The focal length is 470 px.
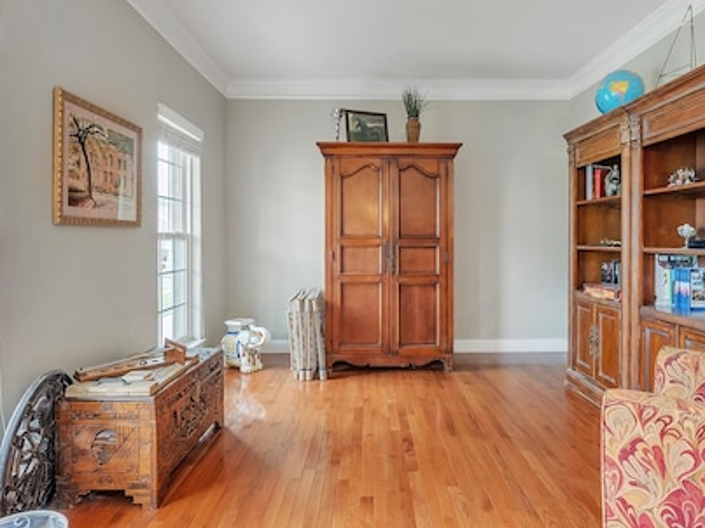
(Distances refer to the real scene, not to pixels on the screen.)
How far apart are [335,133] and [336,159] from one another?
2.32 feet

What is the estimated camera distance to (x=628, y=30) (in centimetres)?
319

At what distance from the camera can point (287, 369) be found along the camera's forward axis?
4158 millimetres

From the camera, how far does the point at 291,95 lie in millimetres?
4479

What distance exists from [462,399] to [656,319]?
1.39 m

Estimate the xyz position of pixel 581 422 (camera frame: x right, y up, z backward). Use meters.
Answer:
(1.44, -0.98, -2.94)

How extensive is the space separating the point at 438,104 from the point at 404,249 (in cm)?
156

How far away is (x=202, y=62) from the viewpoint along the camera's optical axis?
3779 millimetres

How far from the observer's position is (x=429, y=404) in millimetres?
3293

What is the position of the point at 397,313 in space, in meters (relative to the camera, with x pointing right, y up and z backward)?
(0.40, -0.41, -4.00)

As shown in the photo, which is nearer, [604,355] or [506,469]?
[506,469]

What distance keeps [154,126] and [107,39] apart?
65cm

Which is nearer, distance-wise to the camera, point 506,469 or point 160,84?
point 506,469

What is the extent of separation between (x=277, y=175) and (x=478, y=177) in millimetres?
1974

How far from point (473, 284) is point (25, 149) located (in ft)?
12.1

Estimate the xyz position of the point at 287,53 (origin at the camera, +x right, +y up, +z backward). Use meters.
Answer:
(-0.52, 1.72, -3.73)

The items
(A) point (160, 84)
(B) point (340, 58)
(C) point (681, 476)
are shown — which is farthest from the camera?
(B) point (340, 58)

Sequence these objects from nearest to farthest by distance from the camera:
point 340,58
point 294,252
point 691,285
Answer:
point 691,285 < point 340,58 < point 294,252

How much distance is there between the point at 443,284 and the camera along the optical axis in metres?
3.97

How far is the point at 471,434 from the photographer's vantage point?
9.18ft

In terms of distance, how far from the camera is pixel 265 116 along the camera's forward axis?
14.9 feet

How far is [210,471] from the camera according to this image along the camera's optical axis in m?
2.44

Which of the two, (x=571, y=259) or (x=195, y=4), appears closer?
(x=195, y=4)
